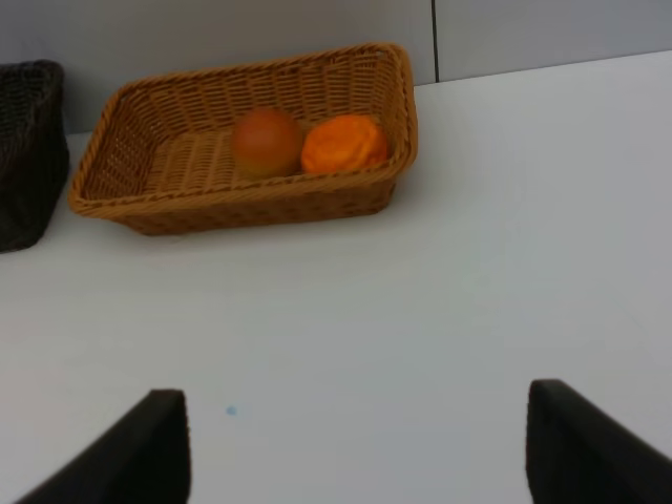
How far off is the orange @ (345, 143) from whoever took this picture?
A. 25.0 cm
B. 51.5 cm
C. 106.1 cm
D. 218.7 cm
B
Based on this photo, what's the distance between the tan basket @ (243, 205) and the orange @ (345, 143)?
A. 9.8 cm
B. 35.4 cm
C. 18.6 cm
A
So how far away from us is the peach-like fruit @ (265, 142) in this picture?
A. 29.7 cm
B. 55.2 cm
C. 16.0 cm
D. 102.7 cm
B
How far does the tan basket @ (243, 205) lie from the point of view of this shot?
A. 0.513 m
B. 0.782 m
A
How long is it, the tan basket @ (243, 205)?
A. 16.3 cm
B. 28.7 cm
B
